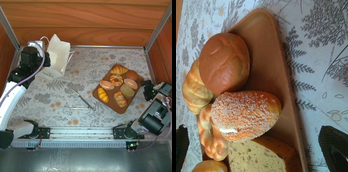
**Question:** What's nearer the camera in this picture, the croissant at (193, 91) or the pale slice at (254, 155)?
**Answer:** The pale slice.

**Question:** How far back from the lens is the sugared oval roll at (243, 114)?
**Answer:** Around 0.144 meters.

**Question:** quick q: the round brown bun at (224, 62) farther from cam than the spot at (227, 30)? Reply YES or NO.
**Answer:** NO.

